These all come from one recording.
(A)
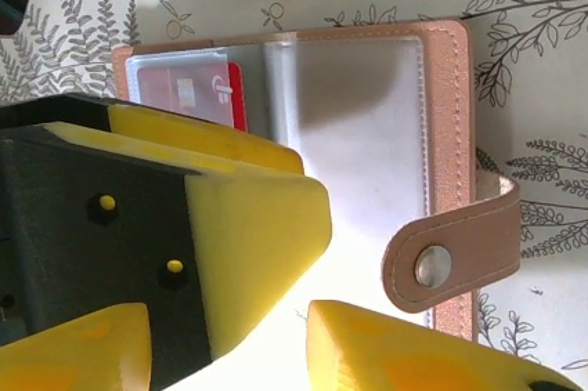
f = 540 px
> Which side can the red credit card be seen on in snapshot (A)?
left
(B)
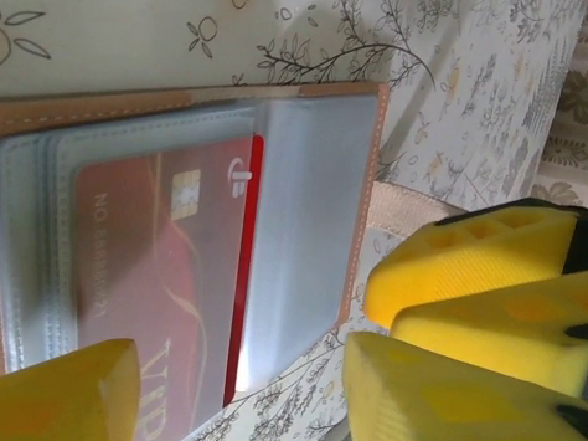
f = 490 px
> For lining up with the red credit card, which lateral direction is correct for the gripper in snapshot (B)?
left
